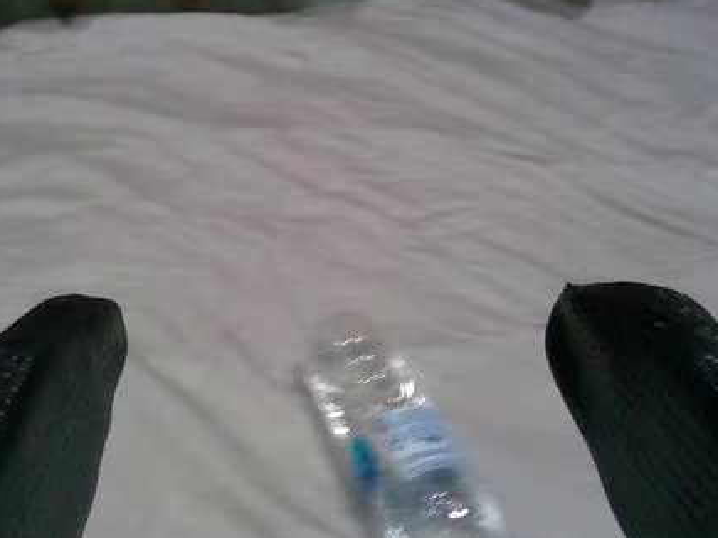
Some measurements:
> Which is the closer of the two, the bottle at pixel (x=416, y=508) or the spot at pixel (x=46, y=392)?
the spot at pixel (x=46, y=392)
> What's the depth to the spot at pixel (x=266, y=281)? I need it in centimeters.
50.8 centimeters
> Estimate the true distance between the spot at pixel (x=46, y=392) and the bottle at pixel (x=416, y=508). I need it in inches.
12.2 inches
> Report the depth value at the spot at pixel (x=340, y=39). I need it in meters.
0.856 meters
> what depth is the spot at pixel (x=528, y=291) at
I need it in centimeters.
52.0 centimeters
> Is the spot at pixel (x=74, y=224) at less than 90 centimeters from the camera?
yes
